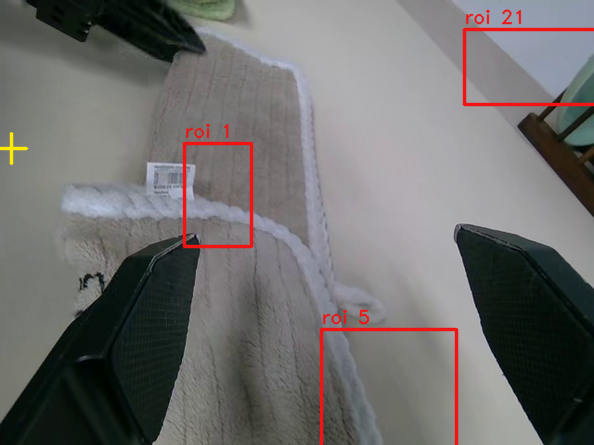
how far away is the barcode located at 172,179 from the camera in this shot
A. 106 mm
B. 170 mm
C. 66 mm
B
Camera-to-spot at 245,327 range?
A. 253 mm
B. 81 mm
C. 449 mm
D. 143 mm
D
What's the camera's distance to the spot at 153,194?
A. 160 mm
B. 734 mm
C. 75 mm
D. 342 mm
A
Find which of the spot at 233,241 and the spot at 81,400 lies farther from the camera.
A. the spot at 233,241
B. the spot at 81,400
A
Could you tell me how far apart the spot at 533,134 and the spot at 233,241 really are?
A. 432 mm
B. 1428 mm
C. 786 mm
A
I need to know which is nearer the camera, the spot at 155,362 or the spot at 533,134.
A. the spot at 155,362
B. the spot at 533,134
A
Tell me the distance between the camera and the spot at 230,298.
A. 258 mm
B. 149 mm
B
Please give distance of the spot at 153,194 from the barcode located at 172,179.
14 mm.
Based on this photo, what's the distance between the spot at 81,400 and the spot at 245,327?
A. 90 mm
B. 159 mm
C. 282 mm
A
